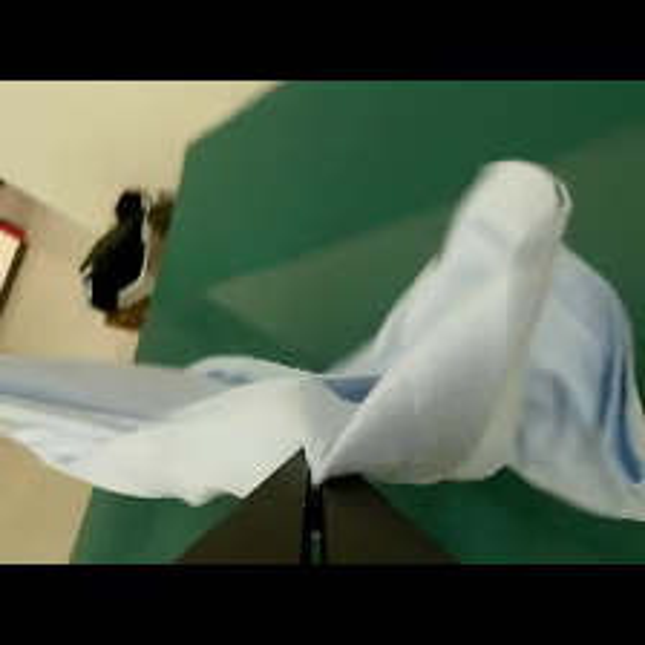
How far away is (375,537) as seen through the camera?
0.378ft

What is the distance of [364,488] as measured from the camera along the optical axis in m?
0.139

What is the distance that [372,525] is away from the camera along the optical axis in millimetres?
120
